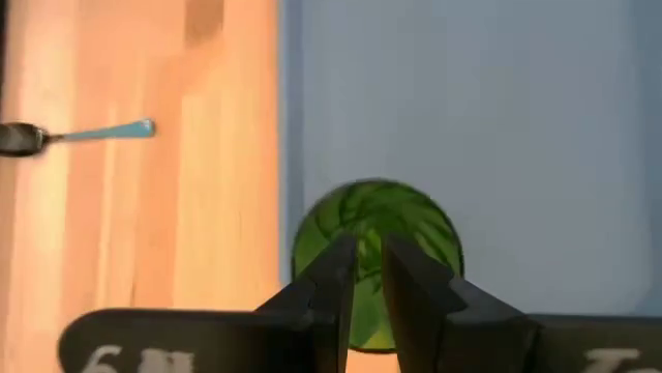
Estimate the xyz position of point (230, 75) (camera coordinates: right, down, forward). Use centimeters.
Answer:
(-11.7, -13.0, 37.8)

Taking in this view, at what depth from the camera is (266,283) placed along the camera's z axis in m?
0.35

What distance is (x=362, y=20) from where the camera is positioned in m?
0.36

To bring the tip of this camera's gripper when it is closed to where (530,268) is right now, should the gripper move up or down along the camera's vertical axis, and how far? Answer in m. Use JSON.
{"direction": "down", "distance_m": 0.056}

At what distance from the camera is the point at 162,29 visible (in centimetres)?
39.5

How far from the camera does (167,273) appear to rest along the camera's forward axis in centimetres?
36.4

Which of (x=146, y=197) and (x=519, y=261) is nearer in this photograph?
(x=519, y=261)

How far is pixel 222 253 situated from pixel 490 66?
0.34m

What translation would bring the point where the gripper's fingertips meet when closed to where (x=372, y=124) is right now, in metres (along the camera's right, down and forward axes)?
(0.031, -0.088, 0.242)

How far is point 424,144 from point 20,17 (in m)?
0.53

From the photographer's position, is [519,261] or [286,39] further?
[286,39]

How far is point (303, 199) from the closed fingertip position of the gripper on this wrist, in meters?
0.24

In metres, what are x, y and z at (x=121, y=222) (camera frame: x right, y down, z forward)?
(-0.241, 0.036, 0.377)

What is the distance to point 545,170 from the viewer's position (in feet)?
1.07

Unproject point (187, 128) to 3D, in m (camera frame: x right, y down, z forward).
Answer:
(-0.166, -0.069, 0.379)

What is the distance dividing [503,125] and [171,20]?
39.3cm

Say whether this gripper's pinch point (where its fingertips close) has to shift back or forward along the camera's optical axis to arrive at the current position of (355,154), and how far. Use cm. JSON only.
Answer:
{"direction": "forward", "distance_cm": 24.1}

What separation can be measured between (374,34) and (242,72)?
0.15 metres

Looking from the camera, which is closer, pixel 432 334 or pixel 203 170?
pixel 432 334

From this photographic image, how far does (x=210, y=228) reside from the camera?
1.192ft

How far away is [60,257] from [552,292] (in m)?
0.53

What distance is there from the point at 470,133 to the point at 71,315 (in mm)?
478

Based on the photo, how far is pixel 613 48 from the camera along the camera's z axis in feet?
1.08

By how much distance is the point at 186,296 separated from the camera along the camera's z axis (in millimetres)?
358

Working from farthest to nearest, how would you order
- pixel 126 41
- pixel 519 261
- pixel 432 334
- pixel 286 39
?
1. pixel 126 41
2. pixel 286 39
3. pixel 519 261
4. pixel 432 334

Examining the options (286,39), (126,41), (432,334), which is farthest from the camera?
(126,41)

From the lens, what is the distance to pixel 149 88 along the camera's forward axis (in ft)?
1.28
